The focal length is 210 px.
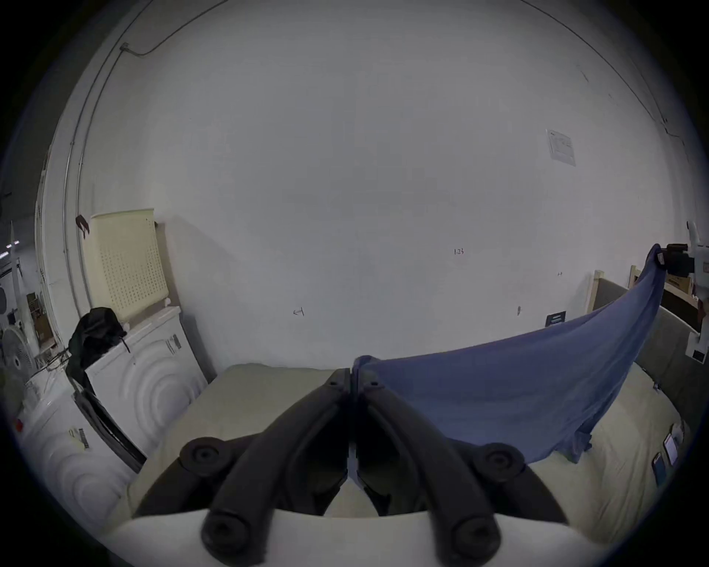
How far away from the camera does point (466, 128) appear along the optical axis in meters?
0.572

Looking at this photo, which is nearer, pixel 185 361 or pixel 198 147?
pixel 198 147

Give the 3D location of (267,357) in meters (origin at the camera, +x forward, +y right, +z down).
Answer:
(0.906, -0.420, 0.351)

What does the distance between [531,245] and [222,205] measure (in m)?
1.313

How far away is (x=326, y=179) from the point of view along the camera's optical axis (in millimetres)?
669

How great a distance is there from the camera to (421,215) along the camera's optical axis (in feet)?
2.249

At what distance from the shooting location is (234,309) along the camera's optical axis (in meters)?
0.848

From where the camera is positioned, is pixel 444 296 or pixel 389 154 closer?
pixel 389 154

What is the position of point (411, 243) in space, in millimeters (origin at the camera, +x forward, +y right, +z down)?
(717, 200, -145)

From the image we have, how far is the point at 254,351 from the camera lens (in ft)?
2.964

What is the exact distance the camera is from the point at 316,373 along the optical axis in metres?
0.843

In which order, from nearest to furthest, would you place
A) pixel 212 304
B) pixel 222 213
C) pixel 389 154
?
1. pixel 389 154
2. pixel 222 213
3. pixel 212 304

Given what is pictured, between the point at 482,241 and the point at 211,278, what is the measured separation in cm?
115.4

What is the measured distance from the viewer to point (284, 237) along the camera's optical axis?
0.739m

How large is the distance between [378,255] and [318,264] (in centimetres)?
22.2

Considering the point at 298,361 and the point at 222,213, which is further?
the point at 298,361

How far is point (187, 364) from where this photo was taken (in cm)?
74.8

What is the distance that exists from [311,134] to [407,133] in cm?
34.2

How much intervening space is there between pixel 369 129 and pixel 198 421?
1.226 m

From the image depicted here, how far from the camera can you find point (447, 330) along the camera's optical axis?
2.636 feet

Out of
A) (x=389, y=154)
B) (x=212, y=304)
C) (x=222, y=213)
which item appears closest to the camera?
(x=389, y=154)

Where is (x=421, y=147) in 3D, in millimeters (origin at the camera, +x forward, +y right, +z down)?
(614, 232, -481)

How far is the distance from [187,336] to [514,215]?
1726mm
